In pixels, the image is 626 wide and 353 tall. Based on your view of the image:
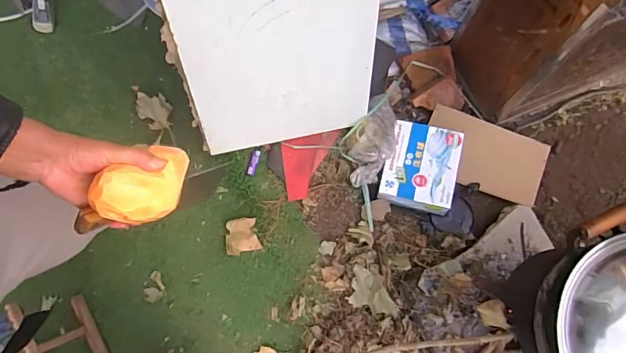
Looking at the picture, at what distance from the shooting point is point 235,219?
47.91 inches

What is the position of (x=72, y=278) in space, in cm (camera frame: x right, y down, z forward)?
(-67.9, 28.9, 115.4)

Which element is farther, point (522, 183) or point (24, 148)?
point (522, 183)

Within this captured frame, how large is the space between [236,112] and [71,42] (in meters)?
0.67

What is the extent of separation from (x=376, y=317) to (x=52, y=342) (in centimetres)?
84.8

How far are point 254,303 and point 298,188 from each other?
352 mm

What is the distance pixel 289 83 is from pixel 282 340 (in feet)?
2.30

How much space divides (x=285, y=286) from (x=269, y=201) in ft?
0.81

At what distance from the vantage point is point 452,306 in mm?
1118

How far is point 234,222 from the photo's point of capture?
1218 millimetres

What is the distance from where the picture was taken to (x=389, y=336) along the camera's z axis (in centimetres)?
114.3

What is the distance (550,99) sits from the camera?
1.34 metres

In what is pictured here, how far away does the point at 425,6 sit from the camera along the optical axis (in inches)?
51.15

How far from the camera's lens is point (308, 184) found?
1.21m

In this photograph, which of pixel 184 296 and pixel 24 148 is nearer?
pixel 24 148

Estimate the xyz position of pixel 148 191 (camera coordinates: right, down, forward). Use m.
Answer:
(-0.185, 0.017, 0.466)

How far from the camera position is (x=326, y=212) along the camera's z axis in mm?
1235

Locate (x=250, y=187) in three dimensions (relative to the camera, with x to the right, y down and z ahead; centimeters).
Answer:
(-18.3, 3.1, 121.4)

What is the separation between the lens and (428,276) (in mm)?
1143

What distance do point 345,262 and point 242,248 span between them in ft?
0.97

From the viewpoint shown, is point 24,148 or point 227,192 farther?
point 227,192
